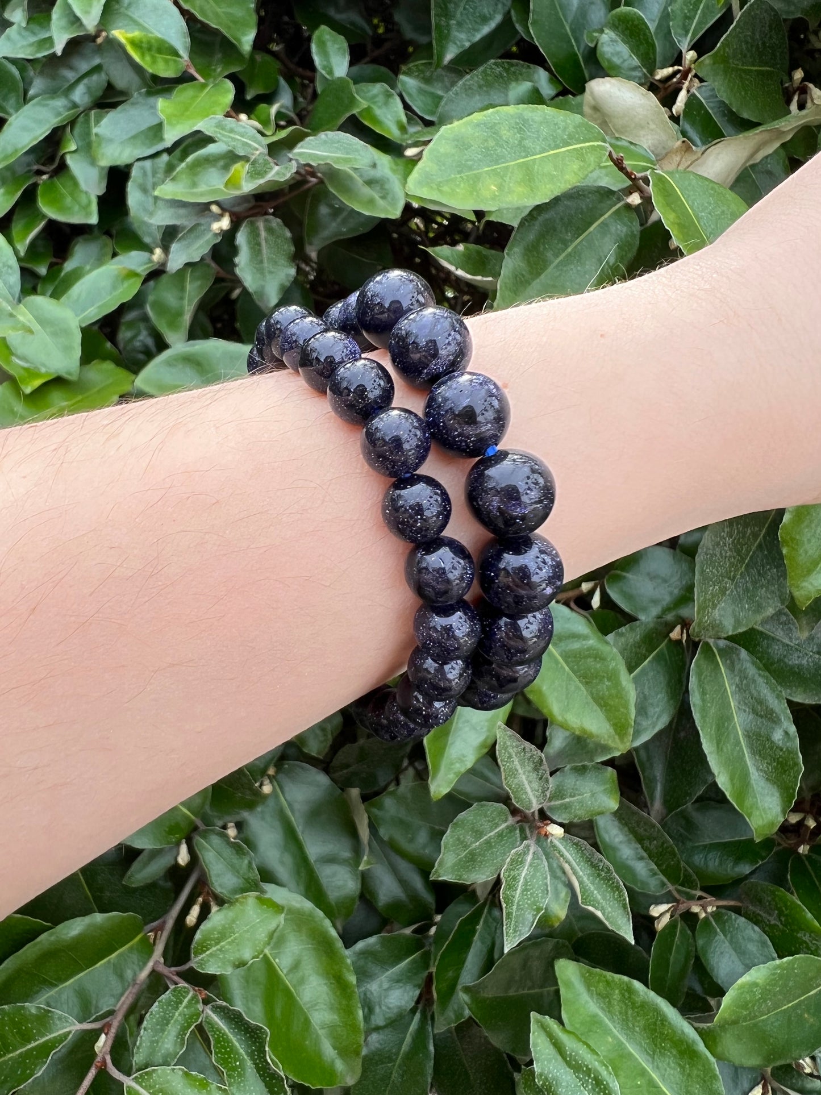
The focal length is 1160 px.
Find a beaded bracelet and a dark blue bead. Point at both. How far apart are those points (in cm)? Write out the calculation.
Beaded bracelet: at (422, 503), depth: about 17.9 cm
Dark blue bead: at (510, 492), depth: about 17.9 cm
Difference in the image plane: about 1.4 cm
Depth difference = 17.9 - 17.9 = 0.0 cm
Total distance = sqrt(difference in the image plane^2 + depth difference^2) = sqrt(1.4^2 + 0.0^2) = 1.4 cm
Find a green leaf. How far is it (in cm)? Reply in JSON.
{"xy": [505, 158], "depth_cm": 22.3}
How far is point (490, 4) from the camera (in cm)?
26.1
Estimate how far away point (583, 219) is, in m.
0.241
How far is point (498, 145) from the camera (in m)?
0.223
